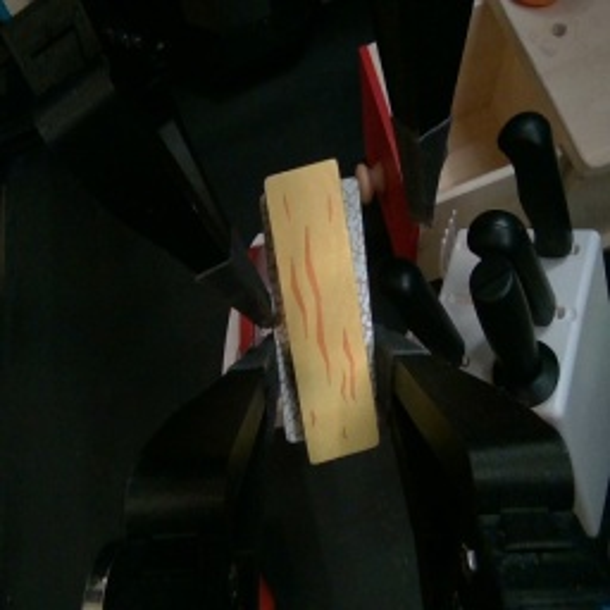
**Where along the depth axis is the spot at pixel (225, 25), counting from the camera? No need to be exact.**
36 centimeters

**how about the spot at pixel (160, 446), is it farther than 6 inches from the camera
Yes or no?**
No

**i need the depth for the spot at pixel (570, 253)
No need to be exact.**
15 centimeters

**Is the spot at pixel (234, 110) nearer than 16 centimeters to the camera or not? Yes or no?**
No

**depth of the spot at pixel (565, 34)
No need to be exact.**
22 centimeters

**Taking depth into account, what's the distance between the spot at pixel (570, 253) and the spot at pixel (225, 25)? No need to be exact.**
34 centimeters

